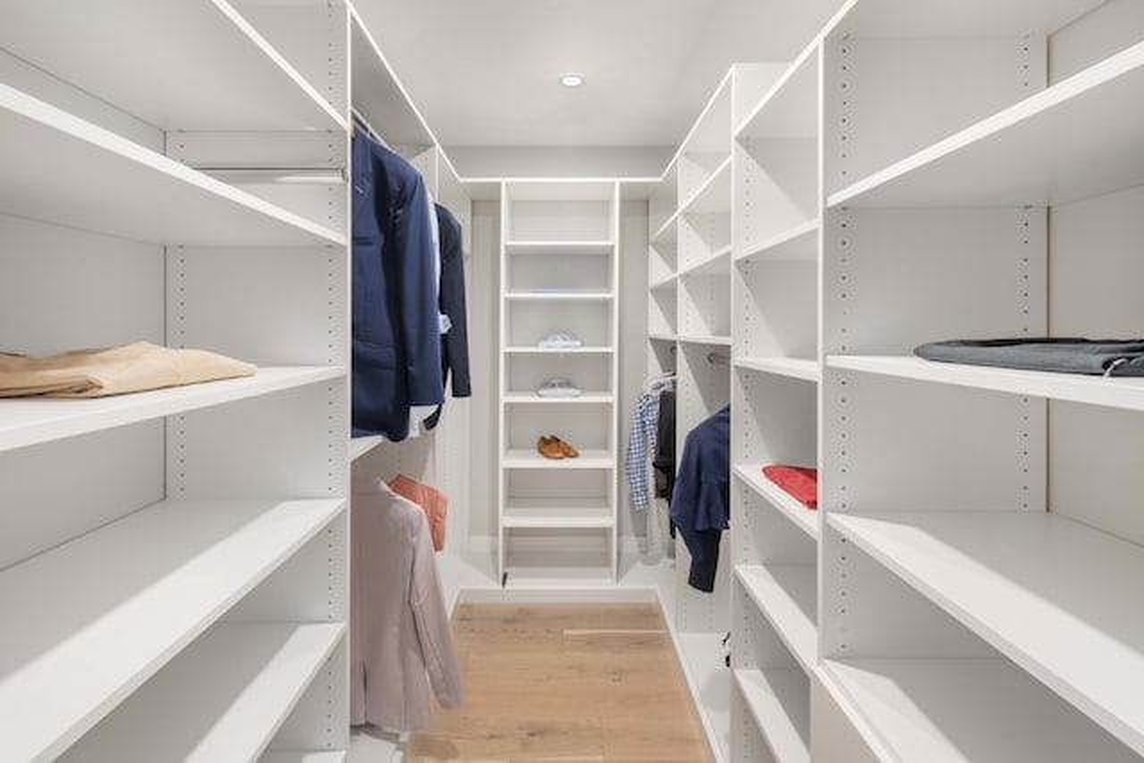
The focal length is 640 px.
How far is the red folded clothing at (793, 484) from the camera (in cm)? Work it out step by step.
Opposite edges: (762, 471), (817, 471)
Actual size: about 13.8 cm
Apparent size = 817 - 762 = 55 px
Depth = focal length * actual size / apparent size = 640 * 13.8 / 55 = 160.6 cm
